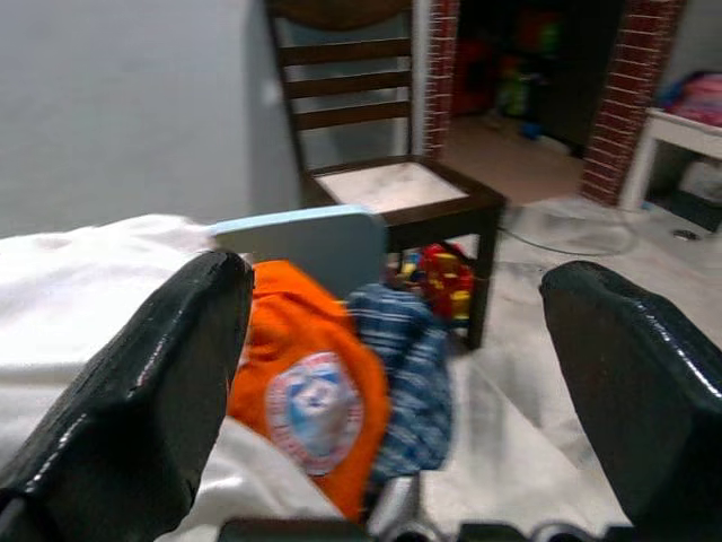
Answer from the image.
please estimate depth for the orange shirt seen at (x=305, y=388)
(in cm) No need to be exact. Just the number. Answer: 31
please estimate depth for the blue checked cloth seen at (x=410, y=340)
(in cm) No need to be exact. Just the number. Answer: 37
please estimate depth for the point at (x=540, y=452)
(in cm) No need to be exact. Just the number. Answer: 94
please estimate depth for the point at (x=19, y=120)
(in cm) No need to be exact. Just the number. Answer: 97
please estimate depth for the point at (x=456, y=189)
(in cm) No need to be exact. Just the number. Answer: 103
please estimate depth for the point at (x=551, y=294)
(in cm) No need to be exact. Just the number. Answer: 10
